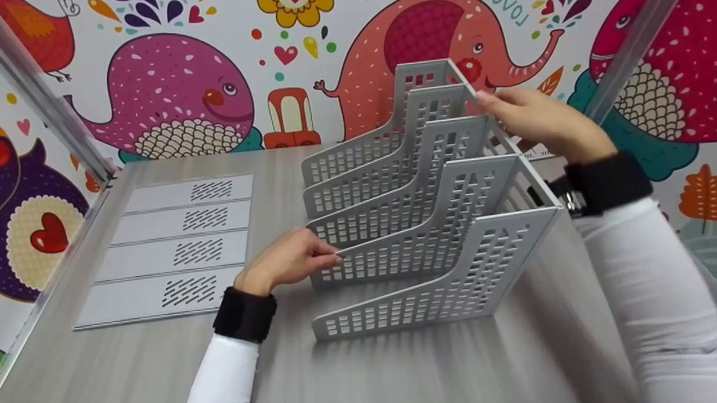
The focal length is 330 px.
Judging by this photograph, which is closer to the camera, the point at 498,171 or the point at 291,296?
the point at 498,171

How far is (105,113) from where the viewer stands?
0.694 meters

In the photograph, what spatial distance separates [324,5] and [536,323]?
2.085 ft

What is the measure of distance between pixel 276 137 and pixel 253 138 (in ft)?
0.176

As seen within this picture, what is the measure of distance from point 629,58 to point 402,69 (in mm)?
526

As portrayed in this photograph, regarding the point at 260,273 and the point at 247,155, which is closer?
the point at 260,273

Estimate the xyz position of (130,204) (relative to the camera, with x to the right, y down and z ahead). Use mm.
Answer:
(-491, 7, 689)

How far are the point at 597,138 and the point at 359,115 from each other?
507mm

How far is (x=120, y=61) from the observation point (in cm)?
62.1

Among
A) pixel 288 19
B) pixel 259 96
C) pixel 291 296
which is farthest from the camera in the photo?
pixel 259 96

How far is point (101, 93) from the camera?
66.0cm

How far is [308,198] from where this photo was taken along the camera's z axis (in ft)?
2.024

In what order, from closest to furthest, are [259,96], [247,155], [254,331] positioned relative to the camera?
[254,331]
[259,96]
[247,155]

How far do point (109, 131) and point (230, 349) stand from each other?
63.8 centimetres

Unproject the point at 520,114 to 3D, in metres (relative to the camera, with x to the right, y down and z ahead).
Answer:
(0.185, -0.099, 0.386)

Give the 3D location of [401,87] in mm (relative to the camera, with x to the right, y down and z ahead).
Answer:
(74, -196, 571)

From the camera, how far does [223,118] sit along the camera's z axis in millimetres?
740

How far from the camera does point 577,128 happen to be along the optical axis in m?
0.353

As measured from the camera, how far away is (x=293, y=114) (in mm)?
752

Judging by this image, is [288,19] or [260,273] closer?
[260,273]

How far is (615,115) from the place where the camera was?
0.786m

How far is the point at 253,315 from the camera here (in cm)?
39.5

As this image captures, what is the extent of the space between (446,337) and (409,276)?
0.108 m
